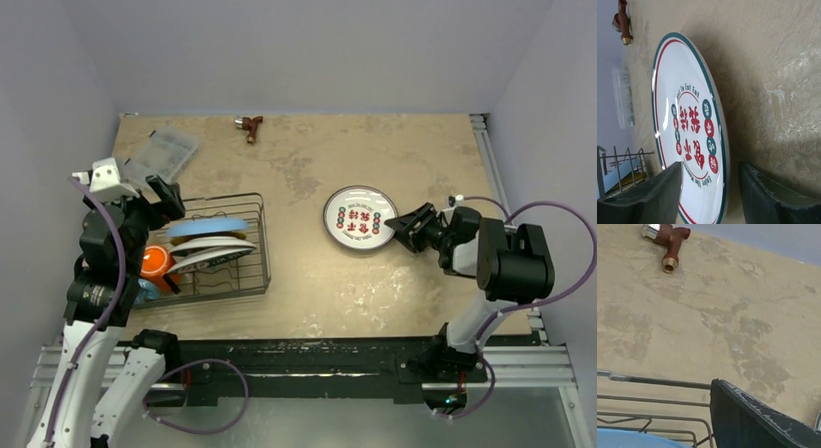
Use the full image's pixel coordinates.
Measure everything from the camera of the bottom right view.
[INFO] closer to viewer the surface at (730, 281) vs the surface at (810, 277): The surface at (730, 281).
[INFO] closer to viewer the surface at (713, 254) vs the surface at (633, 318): The surface at (633, 318).
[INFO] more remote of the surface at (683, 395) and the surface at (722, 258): The surface at (722, 258).
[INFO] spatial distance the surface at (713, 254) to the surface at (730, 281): 6 cm.
